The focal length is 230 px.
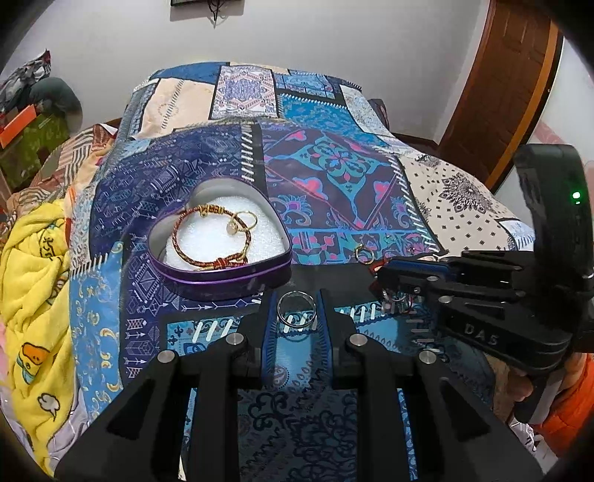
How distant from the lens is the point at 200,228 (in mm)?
160

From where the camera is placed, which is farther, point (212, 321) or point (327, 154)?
point (327, 154)

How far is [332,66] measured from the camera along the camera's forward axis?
1.162m

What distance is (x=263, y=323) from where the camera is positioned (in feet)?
0.297

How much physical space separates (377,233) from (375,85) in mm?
1624

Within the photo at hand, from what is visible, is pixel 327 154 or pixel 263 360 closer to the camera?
pixel 263 360

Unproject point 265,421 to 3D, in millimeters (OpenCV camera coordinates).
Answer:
(-19, 106, 100)

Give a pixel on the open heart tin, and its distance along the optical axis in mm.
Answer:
(222, 276), 132 mm

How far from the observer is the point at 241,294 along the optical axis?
0.487 ft

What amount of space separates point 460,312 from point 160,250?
19.1 cm

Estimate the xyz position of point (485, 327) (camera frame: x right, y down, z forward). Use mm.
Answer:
(93, 45, 79)

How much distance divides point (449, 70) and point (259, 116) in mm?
1961

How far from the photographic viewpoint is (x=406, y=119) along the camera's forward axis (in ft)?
5.280

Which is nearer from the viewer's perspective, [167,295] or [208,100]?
[167,295]

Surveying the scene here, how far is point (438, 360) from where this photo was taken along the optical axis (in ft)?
0.201

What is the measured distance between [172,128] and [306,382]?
0.507m

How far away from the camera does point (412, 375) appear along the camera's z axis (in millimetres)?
62

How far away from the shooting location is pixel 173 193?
19.9cm
